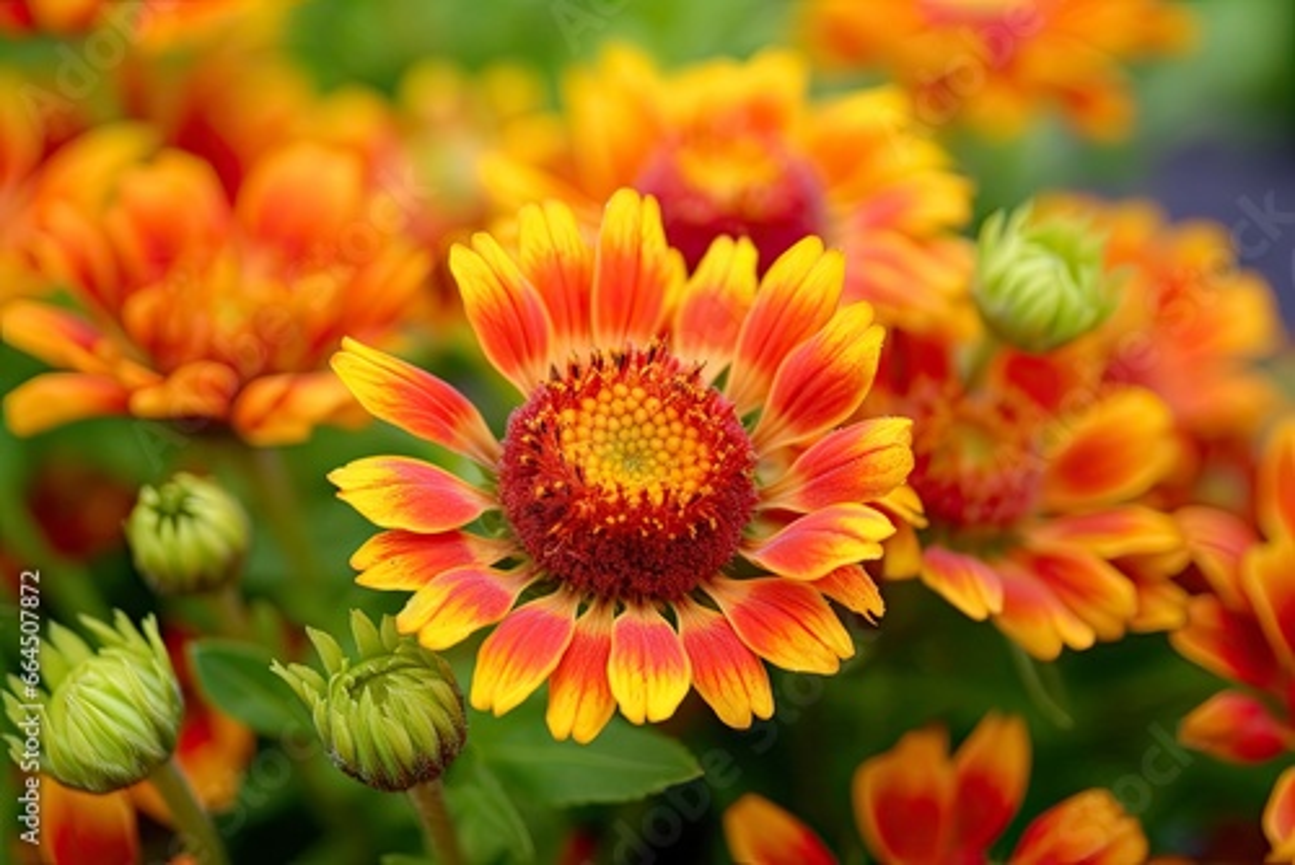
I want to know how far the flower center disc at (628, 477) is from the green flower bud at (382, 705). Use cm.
4.6 cm.

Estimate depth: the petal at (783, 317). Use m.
0.316 m.

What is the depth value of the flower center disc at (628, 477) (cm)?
32.0 cm.

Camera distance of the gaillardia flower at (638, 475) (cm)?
32.0 cm.

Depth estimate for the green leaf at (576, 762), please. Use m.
0.328 m.

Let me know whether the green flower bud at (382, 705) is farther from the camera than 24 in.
No.

